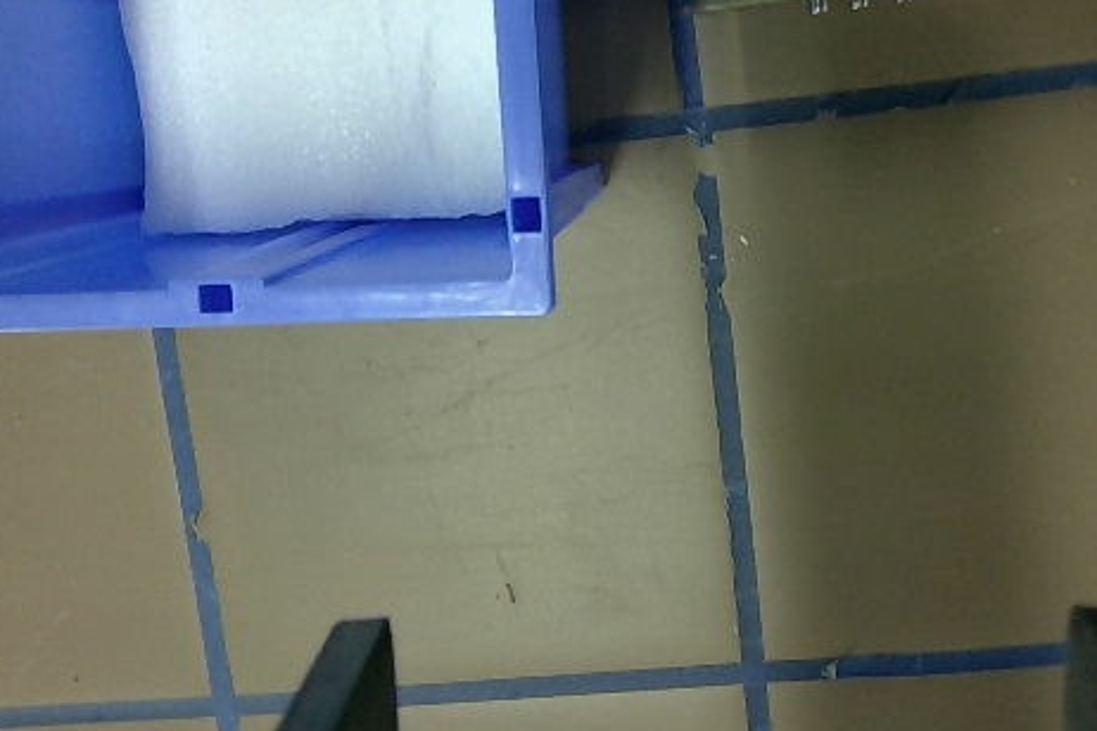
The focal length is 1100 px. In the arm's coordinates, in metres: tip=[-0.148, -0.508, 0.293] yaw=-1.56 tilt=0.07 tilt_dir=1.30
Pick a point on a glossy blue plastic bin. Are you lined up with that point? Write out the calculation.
Glossy blue plastic bin: pixel (8, 100)
Where the gripper would land: (719, 318)
Offset right in the image: about -0.233 m
Offset up in the image: about 0.090 m
Image right, in the arm's axes = (cos(yaw), sin(yaw)) = (cos(-1.56), sin(-1.56)) = (0.011, -1.000)
Image up, in the arm's axes = (-sin(yaw), cos(yaw)) = (1.000, 0.011)
Move = offset right * image right + offset up * image up = -0.233 * (0.011, -1.000) + 0.090 * (1.000, 0.011) = (0.087, 0.234) m
New position = tip + move = (-0.148, -0.508) + (0.087, 0.234) = (-0.061, -0.274) m
Distance to move = sqrt(0.087^2 + 0.234^2) = 0.250 m
Lined up (within 0.02 m)? 0.250 >= 0.02, so no
